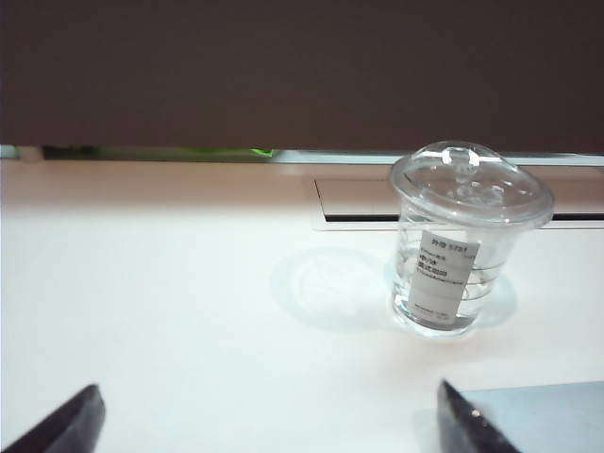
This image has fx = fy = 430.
Input: does the camera sit more than 12 cm from the lid seen at (470, 185)
Output: Yes.
Input: Measure the white label seen at (440, 273) to the lid seen at (470, 185), straight line.
Output: Looks like 5.5 cm.
Input: Tell me if the point at (159, 142) is nearer to the camera than 20 cm.
Output: No.
Input: I need to know: is the point at (562, 288) nearer the camera than the point at (275, 77) is?
Output: Yes.
